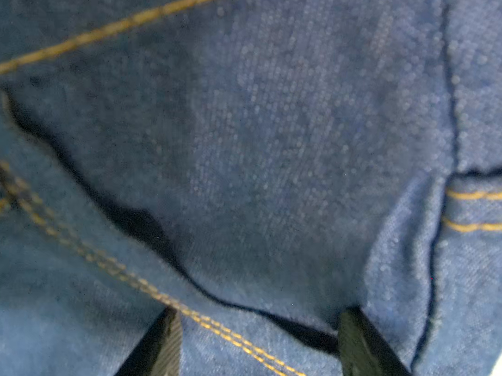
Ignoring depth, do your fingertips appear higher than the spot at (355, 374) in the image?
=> Yes.
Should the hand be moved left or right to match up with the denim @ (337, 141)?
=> Right!
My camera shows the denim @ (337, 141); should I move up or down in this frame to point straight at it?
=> Up, as the camera sees it.
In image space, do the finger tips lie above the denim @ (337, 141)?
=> No.
